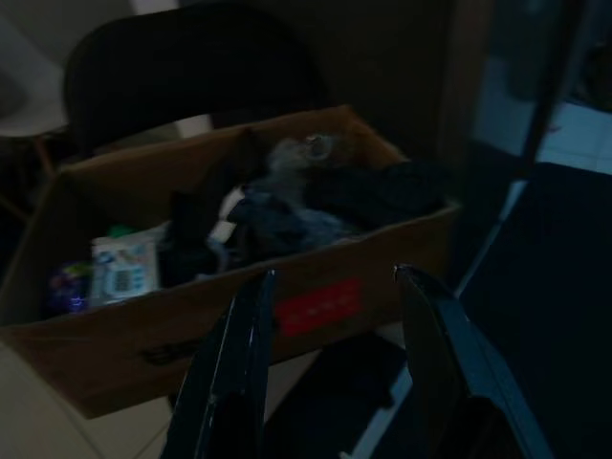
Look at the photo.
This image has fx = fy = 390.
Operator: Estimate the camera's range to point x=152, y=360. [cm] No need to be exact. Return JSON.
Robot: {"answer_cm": 43}
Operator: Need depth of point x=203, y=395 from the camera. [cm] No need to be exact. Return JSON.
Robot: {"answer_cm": 7}
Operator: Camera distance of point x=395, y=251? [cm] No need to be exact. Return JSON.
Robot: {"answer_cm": 42}
